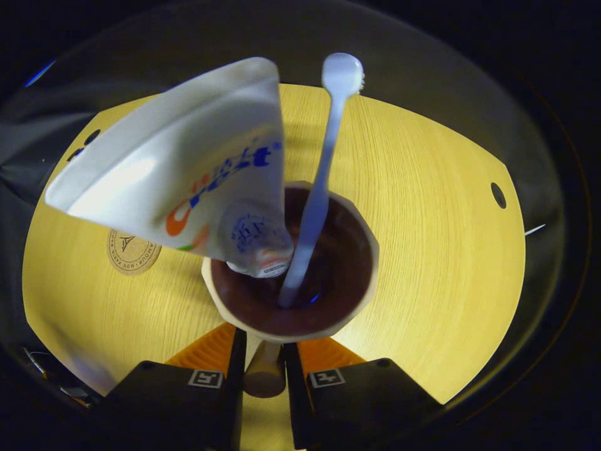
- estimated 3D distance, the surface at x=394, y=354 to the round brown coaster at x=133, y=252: 318 mm.
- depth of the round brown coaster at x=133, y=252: 168 mm.
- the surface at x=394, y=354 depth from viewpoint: 155 mm.
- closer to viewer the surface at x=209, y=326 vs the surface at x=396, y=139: The surface at x=209, y=326.
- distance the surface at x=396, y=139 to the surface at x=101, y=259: 439 mm.
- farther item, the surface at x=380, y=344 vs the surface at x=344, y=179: The surface at x=344, y=179.
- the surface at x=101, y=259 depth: 158 mm.
